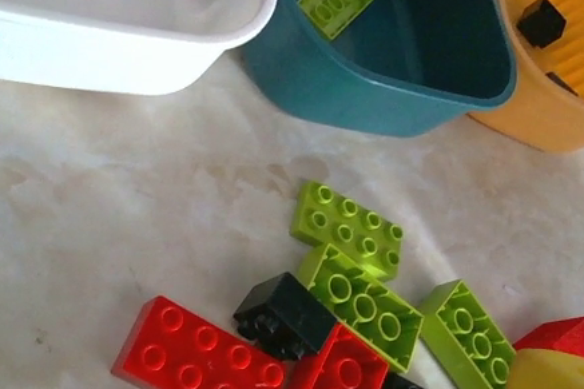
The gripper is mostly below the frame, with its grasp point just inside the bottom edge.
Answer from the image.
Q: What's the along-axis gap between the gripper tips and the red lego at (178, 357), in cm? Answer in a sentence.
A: Only counting the approach direction, the red lego at (178, 357) is forward of the fingertip plane by 8.1 centimeters.
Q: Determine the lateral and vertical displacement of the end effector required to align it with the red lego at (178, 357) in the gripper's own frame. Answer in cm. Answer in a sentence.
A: Aligning the claw with the red lego at (178, 357) in the gripper's frame takes 2.5 centimeters left and 7.6 centimeters down.
